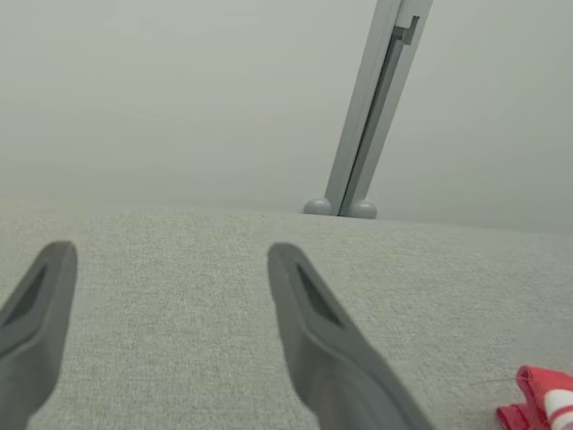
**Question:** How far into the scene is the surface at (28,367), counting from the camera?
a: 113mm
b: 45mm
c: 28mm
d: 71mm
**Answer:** d

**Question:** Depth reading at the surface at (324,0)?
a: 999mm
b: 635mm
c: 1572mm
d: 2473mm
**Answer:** b

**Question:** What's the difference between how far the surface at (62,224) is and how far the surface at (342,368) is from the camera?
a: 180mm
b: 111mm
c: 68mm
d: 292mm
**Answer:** d

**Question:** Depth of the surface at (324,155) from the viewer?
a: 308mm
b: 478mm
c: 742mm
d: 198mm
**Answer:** c

